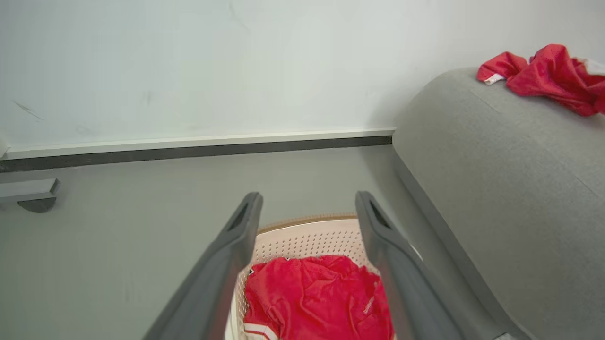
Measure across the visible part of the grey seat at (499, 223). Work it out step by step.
True size ≈ 47.7 cm
Edges: (499, 82), (499, 323)
Size in pixels = 323 - 82 = 241 px
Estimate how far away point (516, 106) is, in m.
0.40
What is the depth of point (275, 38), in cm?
50.1
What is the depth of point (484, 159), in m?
0.41
